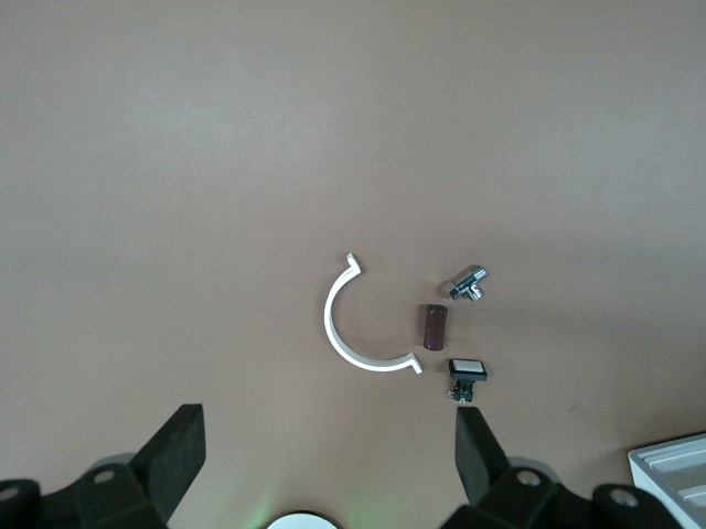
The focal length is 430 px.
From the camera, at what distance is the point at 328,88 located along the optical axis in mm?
559

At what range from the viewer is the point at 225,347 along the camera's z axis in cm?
64.5

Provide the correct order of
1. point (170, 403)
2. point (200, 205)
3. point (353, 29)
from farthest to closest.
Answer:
point (170, 403)
point (200, 205)
point (353, 29)

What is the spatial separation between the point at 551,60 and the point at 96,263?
0.69 m

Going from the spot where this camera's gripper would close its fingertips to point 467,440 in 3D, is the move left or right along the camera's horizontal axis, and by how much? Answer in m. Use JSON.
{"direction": "right", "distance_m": 0.045}

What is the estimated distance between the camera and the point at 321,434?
67.0 cm

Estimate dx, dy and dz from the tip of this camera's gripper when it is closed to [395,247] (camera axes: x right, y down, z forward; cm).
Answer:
(6.5, -9.3, 43.6)

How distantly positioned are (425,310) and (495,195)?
0.614 feet

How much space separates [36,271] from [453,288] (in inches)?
24.14

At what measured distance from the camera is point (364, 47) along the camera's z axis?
54.7cm

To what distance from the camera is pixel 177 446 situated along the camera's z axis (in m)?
0.13

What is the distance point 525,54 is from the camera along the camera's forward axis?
0.54 metres

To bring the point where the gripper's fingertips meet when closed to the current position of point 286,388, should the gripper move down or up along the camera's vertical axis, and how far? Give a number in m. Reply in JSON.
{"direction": "down", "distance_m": 0.121}

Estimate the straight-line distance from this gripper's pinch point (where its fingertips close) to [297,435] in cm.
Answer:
55.3

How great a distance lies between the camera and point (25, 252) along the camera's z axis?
626 mm

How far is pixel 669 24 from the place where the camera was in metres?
0.53

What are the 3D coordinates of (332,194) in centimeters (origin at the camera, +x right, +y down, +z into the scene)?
(-3.3, -10.3, 58.9)

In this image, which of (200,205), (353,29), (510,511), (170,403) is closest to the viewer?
(510,511)

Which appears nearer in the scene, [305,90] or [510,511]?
[510,511]

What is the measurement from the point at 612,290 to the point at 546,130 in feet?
0.80

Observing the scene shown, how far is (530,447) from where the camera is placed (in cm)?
66.0

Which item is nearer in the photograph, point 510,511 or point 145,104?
point 510,511

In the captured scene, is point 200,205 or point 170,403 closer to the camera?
point 200,205

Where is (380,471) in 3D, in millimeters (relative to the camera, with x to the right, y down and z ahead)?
(38, 323, 680)

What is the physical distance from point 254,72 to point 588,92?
434 millimetres

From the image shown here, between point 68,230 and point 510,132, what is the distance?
2.084 feet

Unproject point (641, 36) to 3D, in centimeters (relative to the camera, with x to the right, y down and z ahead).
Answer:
(35.6, -29.0, 53.0)
